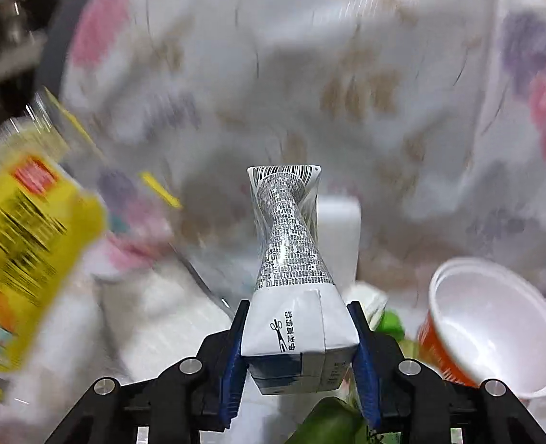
**Distance of the surface at (361, 2) from camera < 40 cm?**
Yes

**Estimate the distance from the camera to the surface at (425, 12). Use cm.**
Roughly 16.0 cm.

**between the surface at (418, 370) and the surface at (422, 59) which is further from camera**
The surface at (422, 59) is the more distant one.

**Identify whichever of the surface at (156, 296) and the surface at (416, 181) lies farther from the camera.**
Farther: the surface at (156, 296)

**Depth estimate for the surface at (77, 74), please. Use cm.**
About 26.9 cm from the camera.

